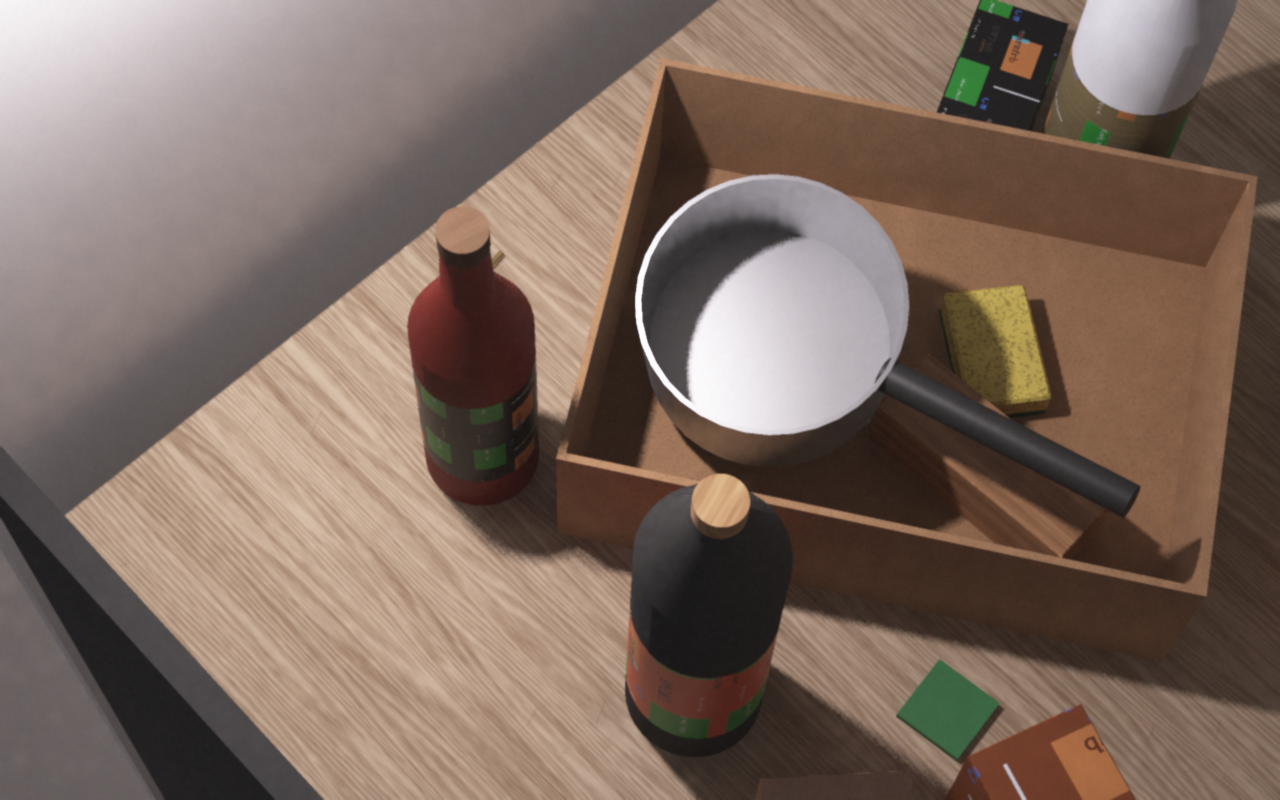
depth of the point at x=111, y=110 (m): 1.3
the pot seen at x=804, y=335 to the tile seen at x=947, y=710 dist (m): 0.3
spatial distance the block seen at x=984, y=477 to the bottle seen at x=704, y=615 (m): 0.3
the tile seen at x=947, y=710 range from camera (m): 1.5
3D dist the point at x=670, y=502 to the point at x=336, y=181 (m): 0.4
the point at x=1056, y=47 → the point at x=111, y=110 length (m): 0.7
